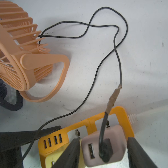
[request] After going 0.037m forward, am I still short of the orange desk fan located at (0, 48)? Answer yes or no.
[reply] yes
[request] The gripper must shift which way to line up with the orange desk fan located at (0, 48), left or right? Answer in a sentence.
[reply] To line up with the orange desk fan located at (0, 48), the gripper must shift left.
